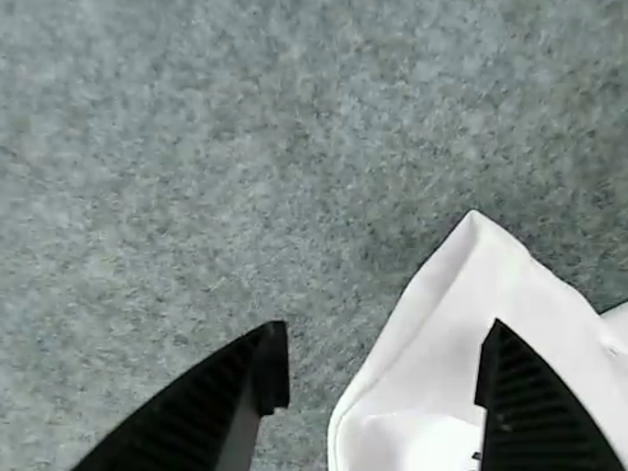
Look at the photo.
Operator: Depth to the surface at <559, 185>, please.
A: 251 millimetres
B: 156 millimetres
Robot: B
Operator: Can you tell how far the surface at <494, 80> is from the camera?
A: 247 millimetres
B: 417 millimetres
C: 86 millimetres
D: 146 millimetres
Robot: D
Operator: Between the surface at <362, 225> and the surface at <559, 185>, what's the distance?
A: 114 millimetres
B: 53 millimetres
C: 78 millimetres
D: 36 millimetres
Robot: B
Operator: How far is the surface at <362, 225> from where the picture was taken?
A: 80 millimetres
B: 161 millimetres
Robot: B
